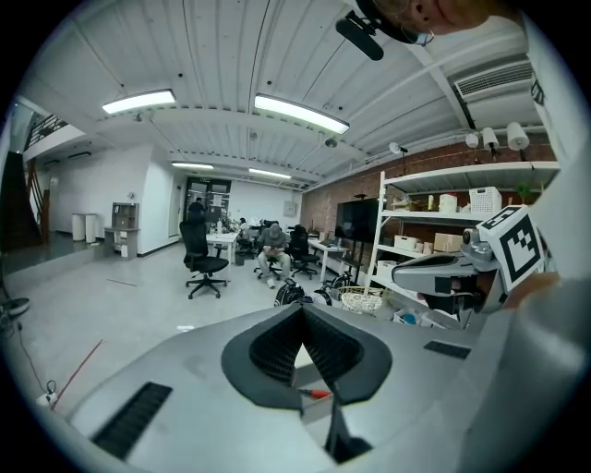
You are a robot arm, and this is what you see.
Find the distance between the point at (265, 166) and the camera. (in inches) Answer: Approximately 142.9 inches
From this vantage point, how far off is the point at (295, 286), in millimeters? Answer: Approximately 1557 millimeters
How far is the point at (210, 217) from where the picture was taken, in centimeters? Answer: Approximately 443.8 centimeters
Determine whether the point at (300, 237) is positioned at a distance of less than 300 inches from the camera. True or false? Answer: True
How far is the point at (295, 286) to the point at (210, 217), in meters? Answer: Approximately 4.387 meters
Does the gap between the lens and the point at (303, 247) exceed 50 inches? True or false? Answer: True
